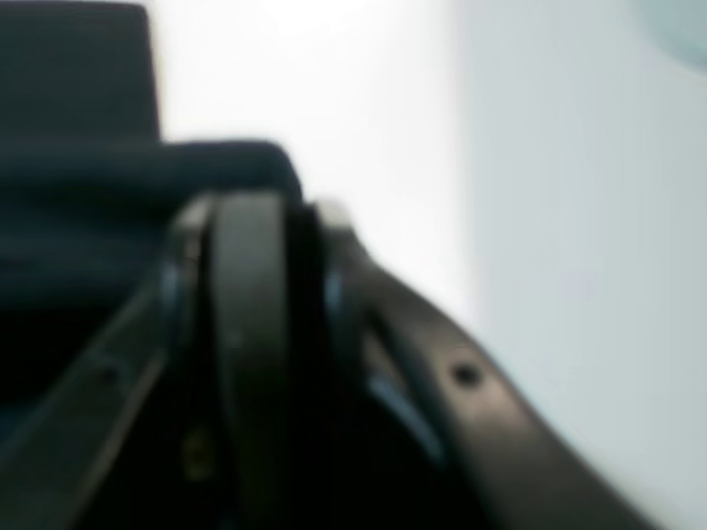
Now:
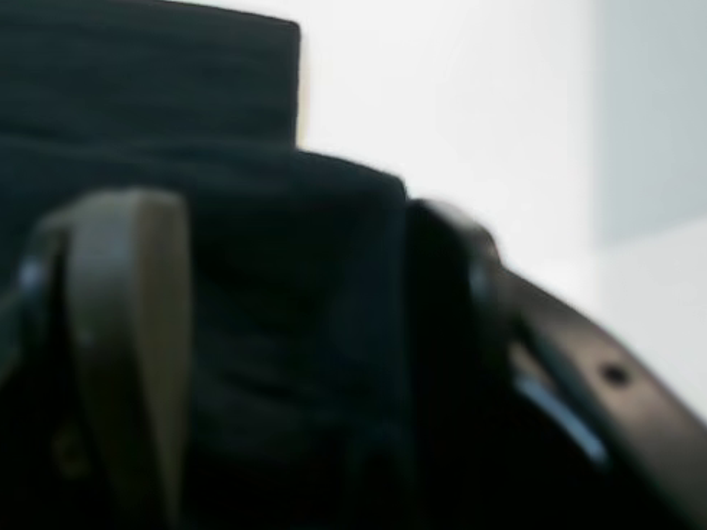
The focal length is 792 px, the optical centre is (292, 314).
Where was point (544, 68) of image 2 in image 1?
hidden
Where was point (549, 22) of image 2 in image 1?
hidden
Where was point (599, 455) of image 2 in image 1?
on the gripper
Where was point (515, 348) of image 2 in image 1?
on the gripper
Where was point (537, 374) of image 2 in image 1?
on the gripper
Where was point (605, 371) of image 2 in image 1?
on the gripper
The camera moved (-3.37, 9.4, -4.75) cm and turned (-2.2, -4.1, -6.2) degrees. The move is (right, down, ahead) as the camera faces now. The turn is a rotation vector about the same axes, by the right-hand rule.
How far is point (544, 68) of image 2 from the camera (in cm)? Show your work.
In image 1: hidden, so can't triangulate
Estimated depth ≈ 24.7 cm
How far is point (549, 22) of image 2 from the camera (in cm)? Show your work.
In image 1: hidden, so can't triangulate
Estimated depth ≈ 25.6 cm
